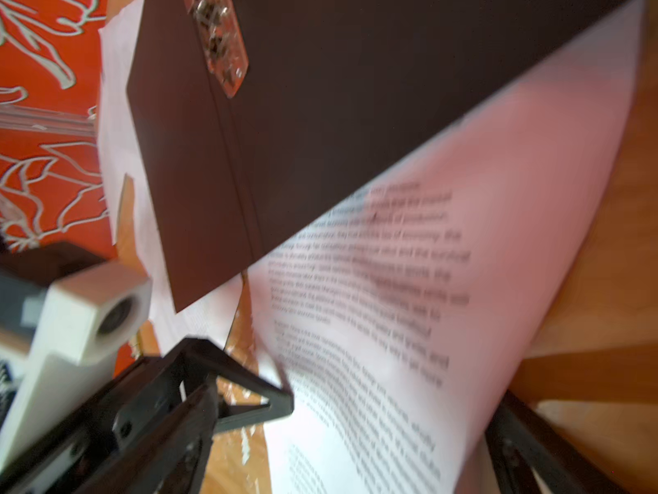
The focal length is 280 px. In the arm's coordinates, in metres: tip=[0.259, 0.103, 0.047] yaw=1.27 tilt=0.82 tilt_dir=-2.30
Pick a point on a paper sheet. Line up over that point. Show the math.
Paper sheet: pixel (400, 301)
Going straight down, the gripper lands at: (400, 357)
Offset right in the image ≈ -0.002 m
Offset up in the image ≈ 0.022 m
Image right, in the arm's axes = (cos(yaw), sin(yaw)) = (cos(1.27), sin(1.27)) = (0.296, 0.955)
Image up, in the arm's axes = (-sin(yaw), cos(yaw)) = (-0.955, 0.296)
Move = offset right × image right + offset up × image up = -0.002 × (0.296, 0.955) + 0.022 × (-0.955, 0.296) = (-0.022, 0.005) m
Target = tip + move = (0.259, 0.103) + (-0.022, 0.005) = (0.237, 0.108) m
Length of the move = √((-0.022)² + 0.005²) = 0.023 m
Lined up before the move (within 0.02 m)? 0.023 ≥ 0.02, so no
